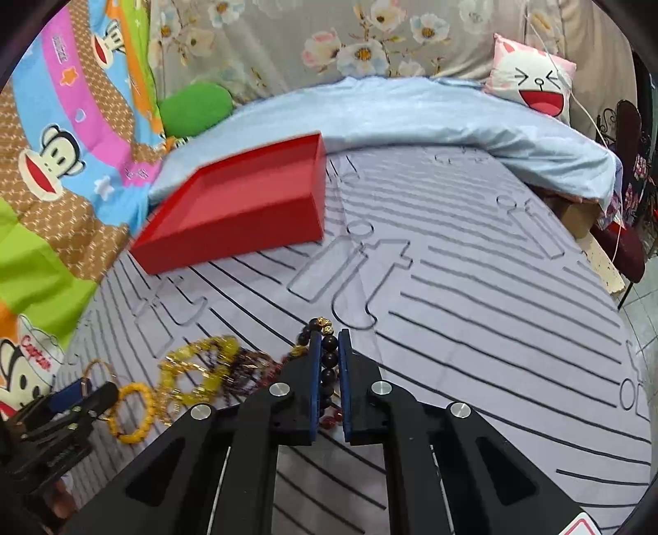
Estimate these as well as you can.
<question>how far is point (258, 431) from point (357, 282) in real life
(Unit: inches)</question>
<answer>about 6.0 in</answer>
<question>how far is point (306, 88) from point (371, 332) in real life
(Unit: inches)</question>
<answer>about 44.8 in</answer>
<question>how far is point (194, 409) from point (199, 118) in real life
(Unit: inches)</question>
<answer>about 44.2 in</answer>
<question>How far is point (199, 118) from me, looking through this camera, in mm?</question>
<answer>about 798 mm</answer>
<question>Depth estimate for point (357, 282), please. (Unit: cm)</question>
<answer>about 20.1 cm</answer>
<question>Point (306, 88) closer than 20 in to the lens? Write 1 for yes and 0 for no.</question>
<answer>0</answer>
